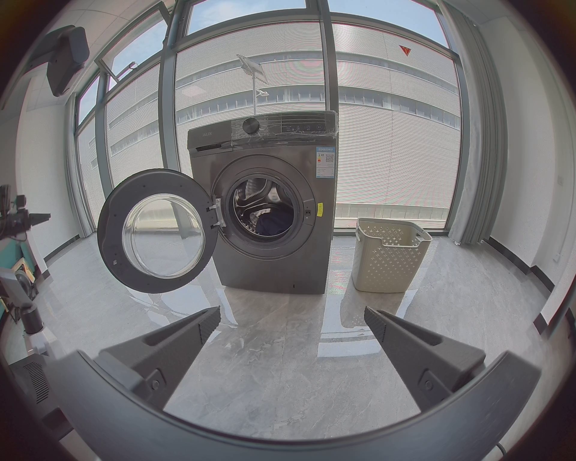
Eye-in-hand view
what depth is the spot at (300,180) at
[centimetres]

Maybe 55.1 centimetres.

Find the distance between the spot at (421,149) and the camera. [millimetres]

The depth is 1023 millimetres.

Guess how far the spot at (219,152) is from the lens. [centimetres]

About 52.9 centimetres.

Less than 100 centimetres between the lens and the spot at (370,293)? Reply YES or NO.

YES

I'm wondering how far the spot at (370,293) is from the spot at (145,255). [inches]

40.9 inches

